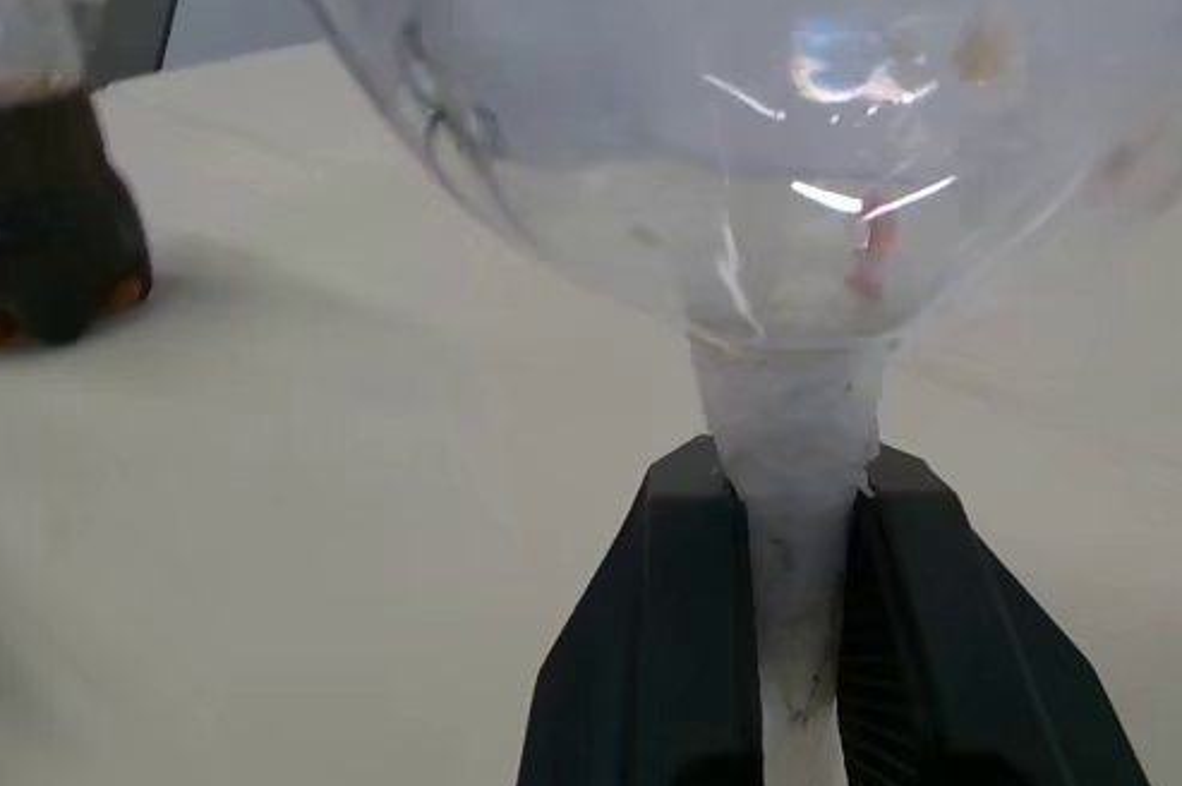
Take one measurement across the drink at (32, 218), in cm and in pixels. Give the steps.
Real size: about 7.0 cm
Edges: (26, 83), (39, 342)
Size in the image = sqrt((39 - 26)^2 + (342 - 83)^2) = 259 px
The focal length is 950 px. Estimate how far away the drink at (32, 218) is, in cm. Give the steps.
Depth = focal length * real size / size in the image = 950 * 7.0 / 259 = 25.7 cm
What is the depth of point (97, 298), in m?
0.269
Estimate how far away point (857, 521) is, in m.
0.077
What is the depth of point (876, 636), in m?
0.071
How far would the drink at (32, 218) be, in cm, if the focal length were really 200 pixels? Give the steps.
Depth = focal length * real size / size in the image = 200 * 7.0 / 259 = 5.4 cm
